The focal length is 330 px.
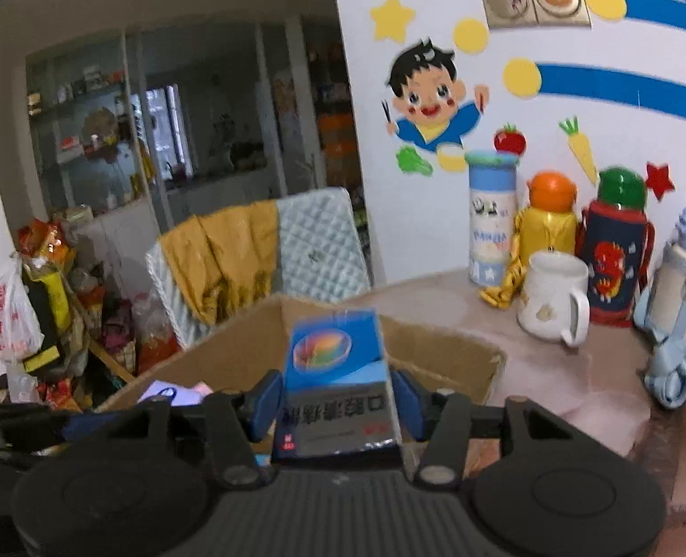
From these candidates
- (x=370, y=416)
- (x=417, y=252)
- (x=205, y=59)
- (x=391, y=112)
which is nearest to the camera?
(x=370, y=416)

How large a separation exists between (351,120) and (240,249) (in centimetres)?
252.4

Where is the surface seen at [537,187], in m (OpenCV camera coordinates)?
(0.262, -0.127, 0.383)

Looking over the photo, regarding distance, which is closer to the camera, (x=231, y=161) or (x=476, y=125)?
(x=476, y=125)

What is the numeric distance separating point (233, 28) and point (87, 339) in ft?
8.654

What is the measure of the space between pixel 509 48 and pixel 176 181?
408.2cm

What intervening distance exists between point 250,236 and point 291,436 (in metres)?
0.469

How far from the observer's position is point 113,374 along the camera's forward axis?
122.7 cm

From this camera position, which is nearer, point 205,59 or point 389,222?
point 389,222

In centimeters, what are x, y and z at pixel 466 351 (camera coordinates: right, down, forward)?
(8.1, 4.7, 20.4)

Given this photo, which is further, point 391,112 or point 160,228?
point 160,228

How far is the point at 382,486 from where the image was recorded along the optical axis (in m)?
0.051

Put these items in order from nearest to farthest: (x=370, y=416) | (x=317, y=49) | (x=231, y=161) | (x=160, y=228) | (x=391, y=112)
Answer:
(x=370, y=416)
(x=391, y=112)
(x=160, y=228)
(x=317, y=49)
(x=231, y=161)

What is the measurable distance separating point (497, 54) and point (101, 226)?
204.9 cm

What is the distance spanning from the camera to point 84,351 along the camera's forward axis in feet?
3.571

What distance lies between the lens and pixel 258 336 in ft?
0.962

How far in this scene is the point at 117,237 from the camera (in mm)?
1658

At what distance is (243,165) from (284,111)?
1.384 m

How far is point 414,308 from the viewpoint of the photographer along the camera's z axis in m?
0.453

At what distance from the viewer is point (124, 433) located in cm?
6.4

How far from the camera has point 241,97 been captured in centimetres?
358.4

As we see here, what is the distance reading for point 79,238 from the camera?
1483 mm

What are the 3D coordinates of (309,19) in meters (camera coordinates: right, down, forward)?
(-0.294, -2.332, 2.310)
